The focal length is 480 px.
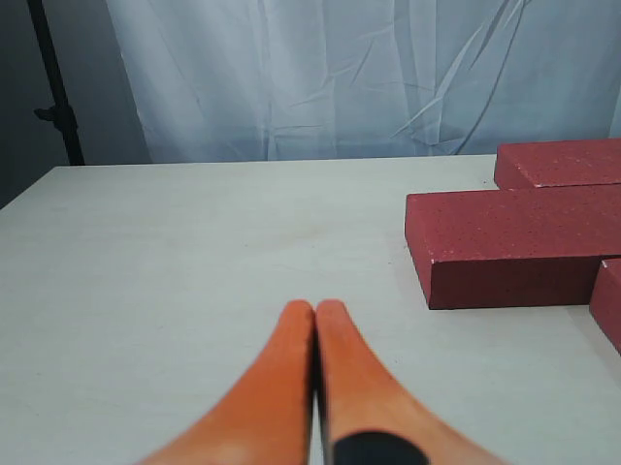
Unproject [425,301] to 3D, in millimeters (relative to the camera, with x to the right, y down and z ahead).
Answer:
(100, 78, 410)

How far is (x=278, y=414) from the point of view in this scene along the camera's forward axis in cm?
7.0

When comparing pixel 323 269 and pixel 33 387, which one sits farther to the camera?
pixel 323 269

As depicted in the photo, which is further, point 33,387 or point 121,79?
point 121,79

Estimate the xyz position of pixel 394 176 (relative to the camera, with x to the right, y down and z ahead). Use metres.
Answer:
(0.113, -0.045, 0.633)

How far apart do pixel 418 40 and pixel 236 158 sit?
319 millimetres

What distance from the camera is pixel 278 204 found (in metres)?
0.58

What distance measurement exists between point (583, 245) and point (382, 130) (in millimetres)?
374

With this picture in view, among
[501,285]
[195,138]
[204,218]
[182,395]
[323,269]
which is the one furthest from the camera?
[195,138]

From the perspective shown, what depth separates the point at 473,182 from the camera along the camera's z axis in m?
0.61

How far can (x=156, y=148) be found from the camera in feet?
2.47

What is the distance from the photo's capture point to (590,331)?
14.58 inches

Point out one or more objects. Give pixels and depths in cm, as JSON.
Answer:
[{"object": "brick", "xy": [508, 246], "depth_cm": 38.9}, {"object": "dark stand pole", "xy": [53, 82], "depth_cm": 70.3}]

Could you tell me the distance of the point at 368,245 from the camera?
0.49m

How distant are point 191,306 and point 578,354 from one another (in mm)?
308

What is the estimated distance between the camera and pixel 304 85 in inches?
26.86

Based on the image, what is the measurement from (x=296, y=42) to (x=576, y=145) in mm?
374

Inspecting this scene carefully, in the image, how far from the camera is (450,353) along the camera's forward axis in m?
0.36
